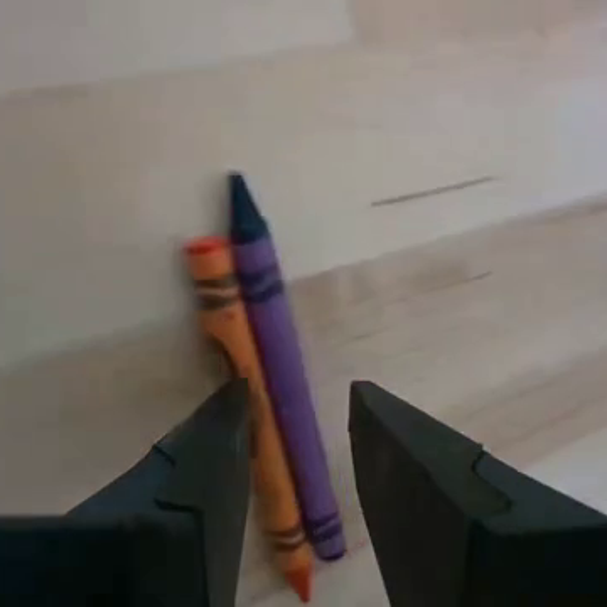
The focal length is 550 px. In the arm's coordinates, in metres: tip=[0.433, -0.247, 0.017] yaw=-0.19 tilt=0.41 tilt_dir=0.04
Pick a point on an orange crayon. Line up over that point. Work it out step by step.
Orange crayon: at (241, 346)
Spot straight below the gripper: (285, 388)
Offset right in the picture ≈ -0.009 m
Offset up in the picture ≈ 0.010 m
Picture right, in the arm's axes = (cos(yaw), sin(yaw)) = (cos(-0.19), sin(-0.19)) = (0.982, -0.189)
Picture up, in the arm's axes = (-sin(yaw), cos(yaw)) = (0.189, 0.982)
Move = offset right × picture right + offset up × picture up = -0.009 × (0.982, -0.189) + 0.010 × (0.189, 0.982) = (-0.007, 0.012) m
New position = tip + move = (0.433, -0.247) + (-0.007, 0.012) = (0.426, -0.235) m
Length of the move = √((-0.007)² + 0.012²) = 0.014 m
Already lined up (within 0.02 m)? 0.014 < 0.02, so yes
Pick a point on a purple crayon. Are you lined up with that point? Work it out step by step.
Purple crayon: at (280, 346)
Spot straight below the gripper: (285, 388)
Offset right in the picture ≈ -0.001 m
Offset up in the picture ≈ 0.010 m
Picture right, in the arm's axes = (cos(yaw), sin(yaw)) = (cos(-0.19), sin(-0.19)) = (0.982, -0.189)
Picture up, in the arm's axes = (-sin(yaw), cos(yaw)) = (0.189, 0.982)
Move = offset right × picture right + offset up × picture up = -0.001 × (0.982, -0.189) + 0.010 × (0.189, 0.982) = (0.001, 0.010) m
New position = tip + move = (0.433, -0.247) + (0.001, 0.010) = (0.434, -0.237) m
Length of the move = √(0.001² + 0.010²) = 0.010 m
Lined up (within 0.02 m)? 0.010 < 0.02, so yes
